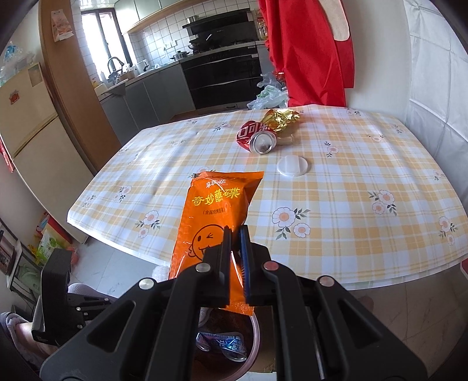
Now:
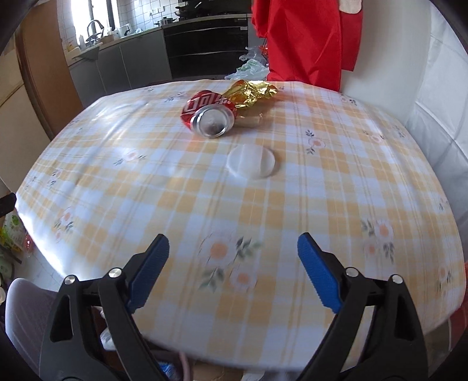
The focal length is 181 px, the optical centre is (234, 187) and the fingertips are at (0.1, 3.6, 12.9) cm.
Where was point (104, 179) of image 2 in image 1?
[183, 188]
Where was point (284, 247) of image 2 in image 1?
[322, 211]
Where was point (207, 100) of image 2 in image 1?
[254, 128]
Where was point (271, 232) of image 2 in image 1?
[313, 204]
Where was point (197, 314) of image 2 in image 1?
[277, 254]
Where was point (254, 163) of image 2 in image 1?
[295, 166]
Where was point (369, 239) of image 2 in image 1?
[376, 202]
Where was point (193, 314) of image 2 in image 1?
[275, 255]
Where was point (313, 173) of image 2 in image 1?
[333, 168]
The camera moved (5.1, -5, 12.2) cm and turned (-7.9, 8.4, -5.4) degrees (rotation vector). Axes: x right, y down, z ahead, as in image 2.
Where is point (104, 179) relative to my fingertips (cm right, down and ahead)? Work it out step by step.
Match in image 1: (183, 188)
Lens distortion: too large to triangulate
Estimated depth: about 24.4 cm
Right of the camera: about -21.8 cm
Down from the camera: about -1.3 cm
Offset = (right, down, depth) - fingertips = (-21.8, -1.3, 24.4) - (0.1, 3.6, 12.9) = (-21.9, -4.9, 11.5) cm
Is that point where the fingertips would close? no
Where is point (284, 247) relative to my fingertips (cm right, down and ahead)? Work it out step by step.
Match in image 1: (322, 211)
Lens distortion: small
Without the rotation = (322, 211) rotated by (7.9, -8.4, 5.4) degrees = (289, 192)
Disparity in y = 192 - 247 = -55 px
Pixels from centre = 192 - 187 = 5 px
Depth = (focal length * move down - pixels from centre * move ahead) / disparity = (181 * (-5) - 5 * 12.2) / (-55) = (-905 - 61) / (-55) = -966 / (-55) = 17.6 cm
Right of the camera: about 5.2 cm
Down from the camera: about 6.2 cm
Offset = (right, down, depth) - fingertips = (5.2, 6.2, 17.6) - (0.1, 3.6, 12.9) = (5.1, 2.6, 4.7) cm
Is that point where the fingertips would close? no
